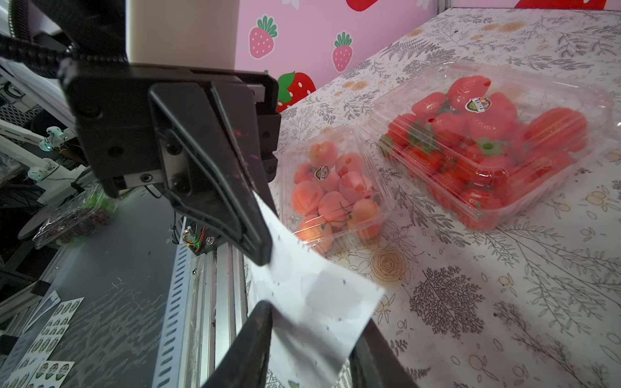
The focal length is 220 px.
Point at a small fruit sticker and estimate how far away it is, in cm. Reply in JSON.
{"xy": [262, 37], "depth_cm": 56.5}
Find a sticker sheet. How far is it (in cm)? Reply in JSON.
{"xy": [52, 299], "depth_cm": 47.4}
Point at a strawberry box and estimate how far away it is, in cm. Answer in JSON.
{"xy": [490, 132], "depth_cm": 22.7}
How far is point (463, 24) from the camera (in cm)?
52.4
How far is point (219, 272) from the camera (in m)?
0.340
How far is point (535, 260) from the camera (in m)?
0.200
